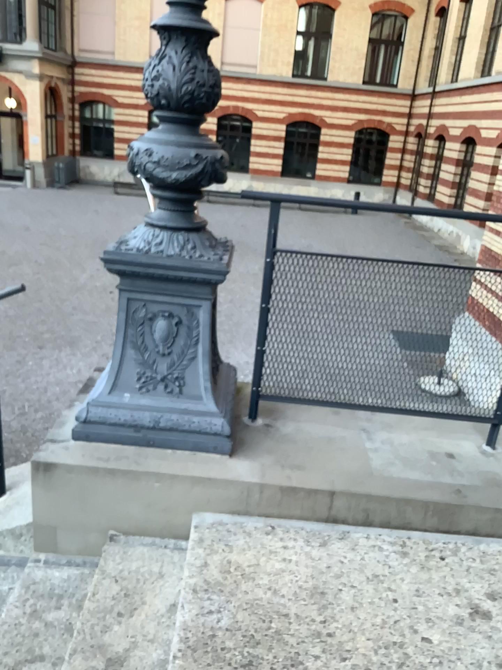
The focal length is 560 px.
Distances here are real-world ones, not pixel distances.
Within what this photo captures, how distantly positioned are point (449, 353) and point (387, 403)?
0.34m

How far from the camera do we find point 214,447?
7.37 feet

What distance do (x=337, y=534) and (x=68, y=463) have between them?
1.05 m

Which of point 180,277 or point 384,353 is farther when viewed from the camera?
point 384,353

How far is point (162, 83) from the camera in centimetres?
199

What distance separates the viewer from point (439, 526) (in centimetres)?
217

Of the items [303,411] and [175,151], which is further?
[303,411]

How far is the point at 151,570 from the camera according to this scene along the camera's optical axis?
6.72 ft

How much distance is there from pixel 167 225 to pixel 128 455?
2.95 feet

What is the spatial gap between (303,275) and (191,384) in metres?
0.64

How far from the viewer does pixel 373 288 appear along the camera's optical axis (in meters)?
2.31

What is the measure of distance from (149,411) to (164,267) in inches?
22.6

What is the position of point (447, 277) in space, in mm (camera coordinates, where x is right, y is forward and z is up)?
(802, 2287, 204)

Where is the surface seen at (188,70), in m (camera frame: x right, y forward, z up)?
(-0.21, 1.93, 0.88)

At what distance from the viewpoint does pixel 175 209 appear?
2125 millimetres

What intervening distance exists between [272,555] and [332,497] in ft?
1.07

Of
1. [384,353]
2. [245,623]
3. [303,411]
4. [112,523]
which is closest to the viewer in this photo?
[245,623]

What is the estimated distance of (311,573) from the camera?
6.34 ft

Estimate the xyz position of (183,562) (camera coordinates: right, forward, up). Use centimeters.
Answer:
(-25, 208, -87)

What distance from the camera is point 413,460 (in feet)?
7.78

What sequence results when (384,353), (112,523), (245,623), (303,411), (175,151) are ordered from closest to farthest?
(245,623)
(175,151)
(112,523)
(384,353)
(303,411)

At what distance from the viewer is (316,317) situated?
235cm

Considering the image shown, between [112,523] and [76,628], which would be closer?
[76,628]
